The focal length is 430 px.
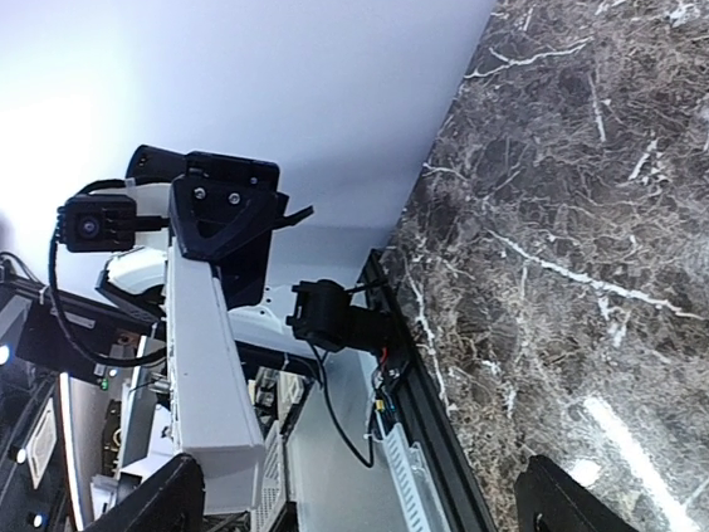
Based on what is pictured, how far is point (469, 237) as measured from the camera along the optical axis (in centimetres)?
50.5

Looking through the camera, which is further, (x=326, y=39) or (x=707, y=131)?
(x=326, y=39)

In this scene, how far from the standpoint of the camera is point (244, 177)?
0.26m

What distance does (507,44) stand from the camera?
525 mm

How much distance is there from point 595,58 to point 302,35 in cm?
44.2

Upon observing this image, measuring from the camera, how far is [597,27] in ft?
1.16

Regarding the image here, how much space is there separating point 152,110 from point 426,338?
0.55m

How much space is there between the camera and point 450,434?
0.43 m

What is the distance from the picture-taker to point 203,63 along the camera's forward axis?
60.4 centimetres

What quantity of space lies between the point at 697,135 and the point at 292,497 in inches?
36.68

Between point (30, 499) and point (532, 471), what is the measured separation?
18.948 feet

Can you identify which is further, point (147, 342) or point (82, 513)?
point (82, 513)

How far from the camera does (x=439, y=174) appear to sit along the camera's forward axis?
630 mm

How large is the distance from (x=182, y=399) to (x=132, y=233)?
18.6 centimetres

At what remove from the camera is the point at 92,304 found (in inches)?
30.34

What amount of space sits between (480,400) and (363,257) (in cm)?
44.4

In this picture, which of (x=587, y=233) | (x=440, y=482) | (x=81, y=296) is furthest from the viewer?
(x=81, y=296)

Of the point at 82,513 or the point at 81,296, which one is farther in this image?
the point at 82,513

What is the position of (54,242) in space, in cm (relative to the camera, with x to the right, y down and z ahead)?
(-20.5, -1.6, 24.5)

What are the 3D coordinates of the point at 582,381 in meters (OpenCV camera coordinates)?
(0.174, 0.088, 0.289)

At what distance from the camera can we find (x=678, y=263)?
0.23 meters

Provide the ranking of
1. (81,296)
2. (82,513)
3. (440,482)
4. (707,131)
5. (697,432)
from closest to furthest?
(697,432)
(707,131)
(440,482)
(81,296)
(82,513)

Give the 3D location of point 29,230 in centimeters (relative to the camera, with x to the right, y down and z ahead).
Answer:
(-63.2, -6.7, 67.2)
